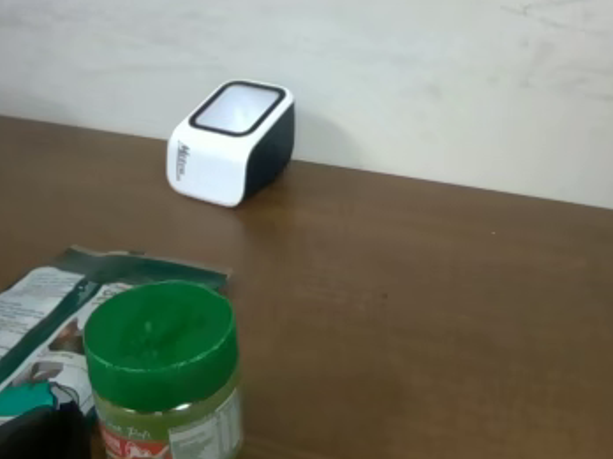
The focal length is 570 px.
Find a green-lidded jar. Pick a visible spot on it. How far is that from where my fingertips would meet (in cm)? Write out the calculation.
Where the fingertips would meet: at (353, 443), depth ≈ 9.5 cm
Green-lidded jar: at (161, 335), depth ≈ 25.1 cm
Forward = object depth - fingertip depth = 25.1 - 9.5 = 15.6 cm
Right of the fingertips ≈ -8.5 cm
Down from the fingertips ≈ 1.0 cm
Straight-line distance = √(forward² + right² + down²) = √(15.6² + (-8.5)² + 1.0²) = 17.8 cm
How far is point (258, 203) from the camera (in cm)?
55.9
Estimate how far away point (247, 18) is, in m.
0.606
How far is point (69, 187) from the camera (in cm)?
56.3
